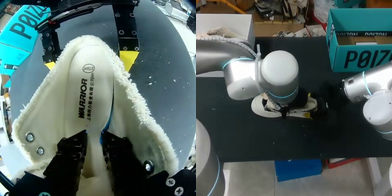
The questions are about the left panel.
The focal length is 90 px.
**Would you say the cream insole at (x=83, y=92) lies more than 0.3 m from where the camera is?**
No

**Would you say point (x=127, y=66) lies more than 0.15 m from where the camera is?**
No

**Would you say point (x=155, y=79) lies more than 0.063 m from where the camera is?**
Yes

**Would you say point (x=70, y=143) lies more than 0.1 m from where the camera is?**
No

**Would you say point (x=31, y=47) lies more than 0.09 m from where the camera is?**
Yes

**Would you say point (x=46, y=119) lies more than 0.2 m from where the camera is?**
No

